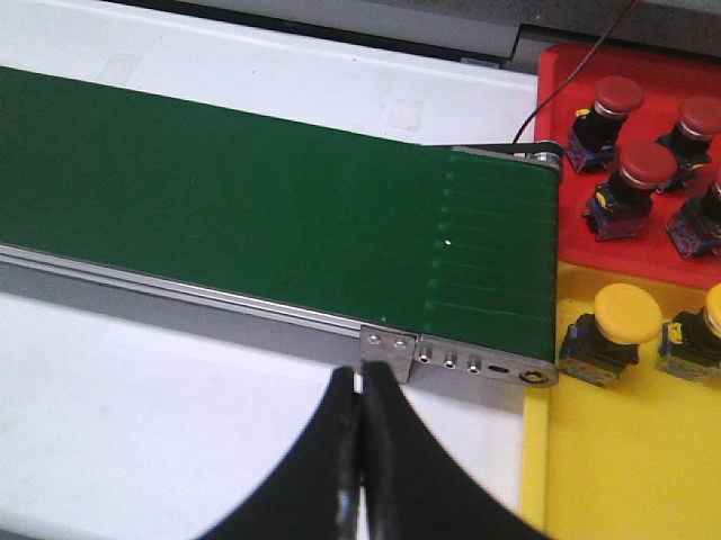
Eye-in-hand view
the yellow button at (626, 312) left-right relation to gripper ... right
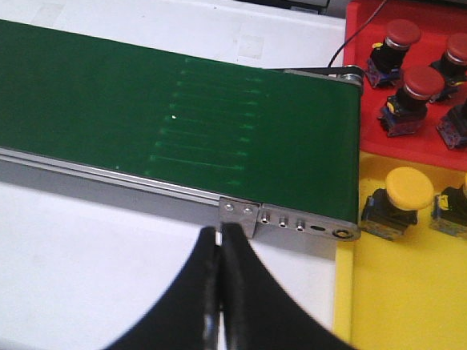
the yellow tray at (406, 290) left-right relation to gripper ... right
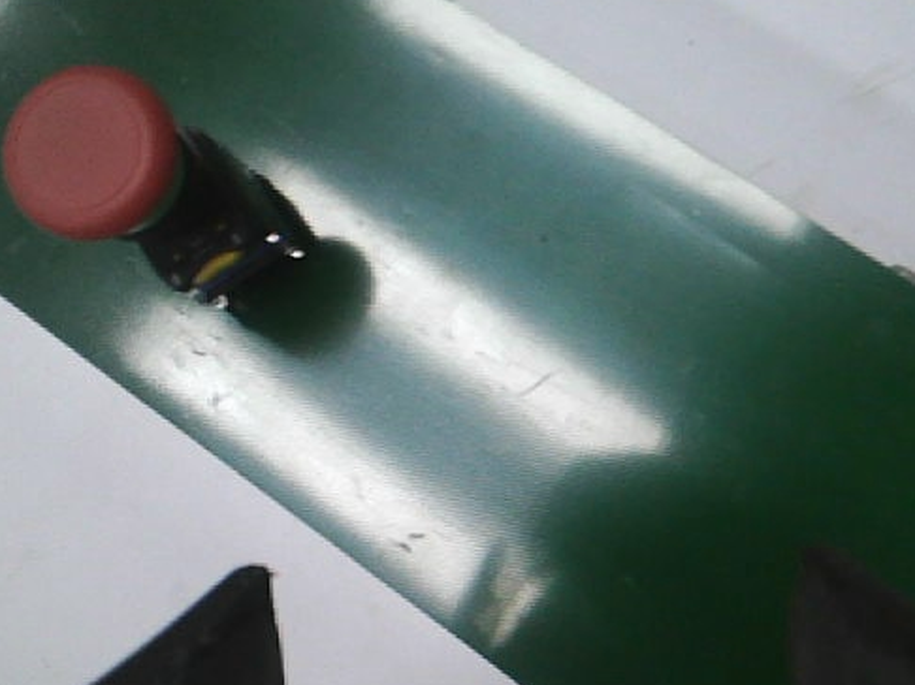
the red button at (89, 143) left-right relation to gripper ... left
